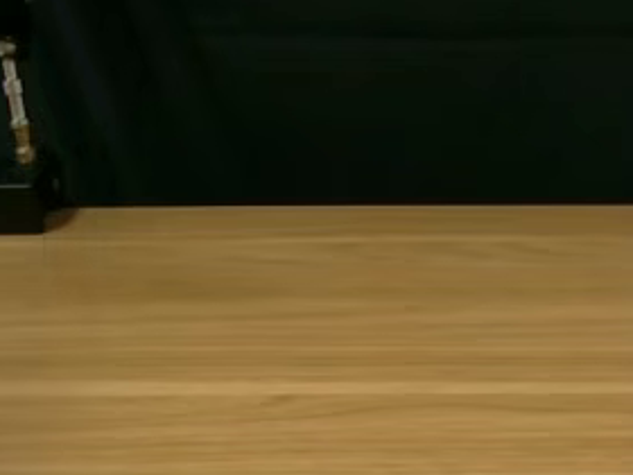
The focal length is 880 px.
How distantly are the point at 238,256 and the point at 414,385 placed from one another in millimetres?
179

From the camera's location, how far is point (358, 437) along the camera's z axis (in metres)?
0.379

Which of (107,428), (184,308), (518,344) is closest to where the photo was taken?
(107,428)

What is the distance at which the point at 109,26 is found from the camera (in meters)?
0.705

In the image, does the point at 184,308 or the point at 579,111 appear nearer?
the point at 184,308

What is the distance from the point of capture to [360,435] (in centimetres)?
38.1

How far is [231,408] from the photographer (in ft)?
1.318

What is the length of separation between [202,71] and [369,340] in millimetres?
339

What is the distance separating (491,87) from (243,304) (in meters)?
0.318

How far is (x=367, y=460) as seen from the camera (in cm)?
36.3

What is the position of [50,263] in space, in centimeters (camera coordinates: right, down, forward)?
(-16.5, 1.7, 55.0)

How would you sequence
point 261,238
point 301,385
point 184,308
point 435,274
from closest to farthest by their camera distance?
point 301,385, point 184,308, point 435,274, point 261,238

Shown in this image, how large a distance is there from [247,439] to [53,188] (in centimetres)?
31.7

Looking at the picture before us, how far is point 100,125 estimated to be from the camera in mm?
735

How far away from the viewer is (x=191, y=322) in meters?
0.477

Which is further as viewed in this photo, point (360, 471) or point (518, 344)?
point (518, 344)

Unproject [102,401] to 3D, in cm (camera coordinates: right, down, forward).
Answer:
(-10.0, 7.8, 40.8)

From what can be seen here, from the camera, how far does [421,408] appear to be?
15.69 inches

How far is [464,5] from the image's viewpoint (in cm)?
68.7

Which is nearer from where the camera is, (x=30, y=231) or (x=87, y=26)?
(x=30, y=231)

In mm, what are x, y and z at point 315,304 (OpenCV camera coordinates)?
(0, 38, 494)

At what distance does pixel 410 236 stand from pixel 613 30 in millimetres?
254

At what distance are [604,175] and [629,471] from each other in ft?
1.376
